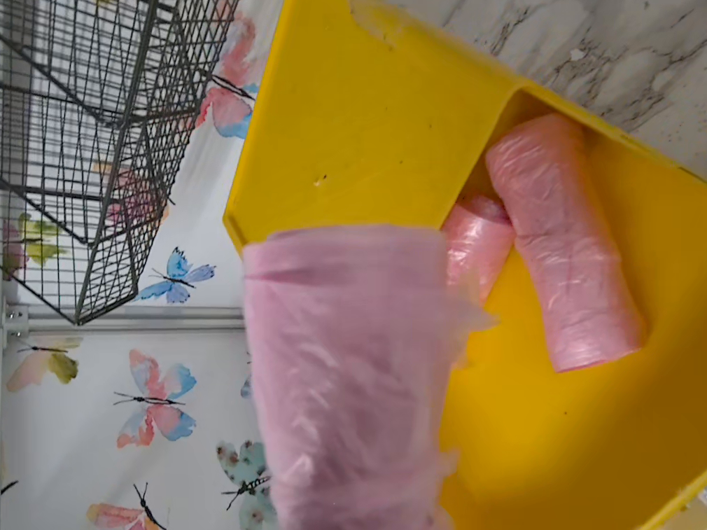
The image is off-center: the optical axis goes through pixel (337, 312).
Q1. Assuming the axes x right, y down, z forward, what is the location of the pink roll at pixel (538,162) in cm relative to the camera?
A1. 8.2, -5.9, 20.3

